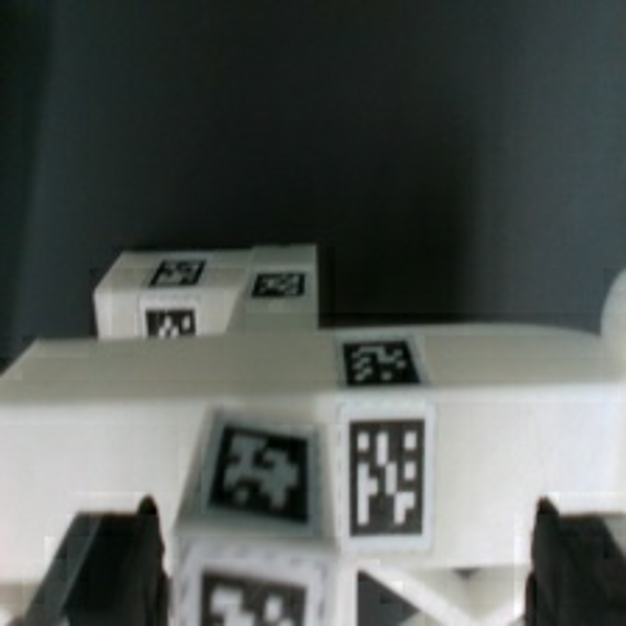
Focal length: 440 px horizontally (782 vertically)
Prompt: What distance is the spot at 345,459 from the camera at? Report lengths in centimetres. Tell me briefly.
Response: Estimated at 11.6 cm.

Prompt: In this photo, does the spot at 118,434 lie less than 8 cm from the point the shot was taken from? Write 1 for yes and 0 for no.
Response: 0

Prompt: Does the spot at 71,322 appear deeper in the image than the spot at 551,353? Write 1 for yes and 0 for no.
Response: 1

